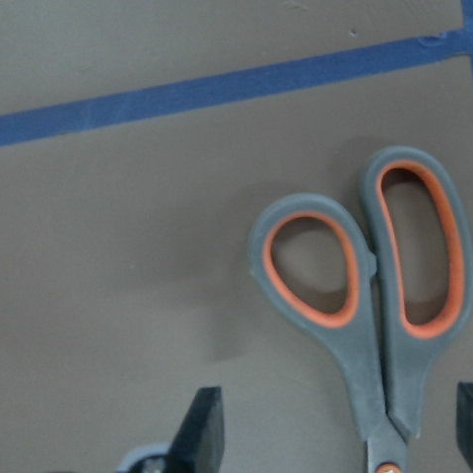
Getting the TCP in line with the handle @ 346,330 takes 0.1 inches to the right and 1.0 inches up.
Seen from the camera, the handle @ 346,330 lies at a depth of 6.3 inches.
